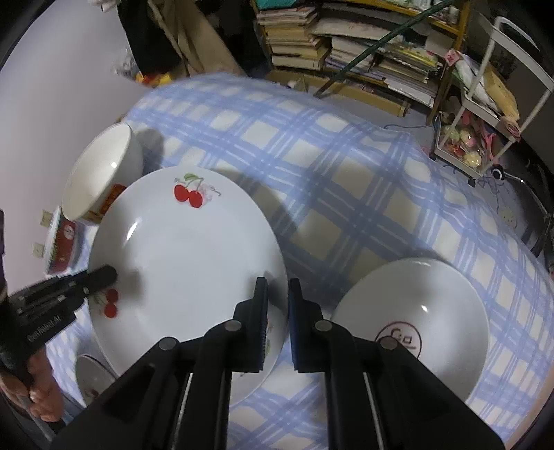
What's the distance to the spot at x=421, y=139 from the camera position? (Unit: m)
0.582 metres.

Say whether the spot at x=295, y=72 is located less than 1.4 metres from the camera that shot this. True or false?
true

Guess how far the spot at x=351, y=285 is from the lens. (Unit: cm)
Close to 14.5 centimetres.

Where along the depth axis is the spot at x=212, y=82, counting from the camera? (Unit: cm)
About 26.9 centimetres from the camera.

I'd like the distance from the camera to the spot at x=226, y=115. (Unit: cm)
The spot at x=226, y=115 sits about 21.2 centimetres away.

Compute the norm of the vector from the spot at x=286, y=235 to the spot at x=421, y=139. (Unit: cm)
Roughly 73.9 centimetres.

